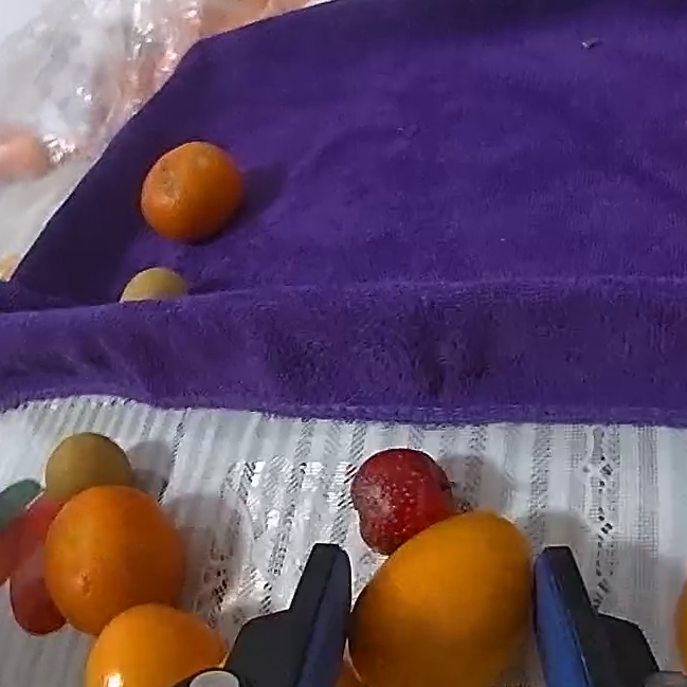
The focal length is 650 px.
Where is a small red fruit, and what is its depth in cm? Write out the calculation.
Position in the image: (400, 500)
Opposite edges: (358, 519), (441, 467)
Apparent span = sqrt((441 - 358)^2 + (519 - 467)^2) = 98 px
Real span: about 2.1 cm
Depth = focal length * real span / apparent span = 650 * 2.1 / 98 = 13.9 cm
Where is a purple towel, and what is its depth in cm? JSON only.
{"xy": [483, 177], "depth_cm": 21.0}
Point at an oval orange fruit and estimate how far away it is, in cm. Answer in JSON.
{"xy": [443, 624], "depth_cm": 10.1}
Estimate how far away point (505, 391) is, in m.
0.151
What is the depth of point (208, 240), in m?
0.238
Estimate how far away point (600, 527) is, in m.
0.137
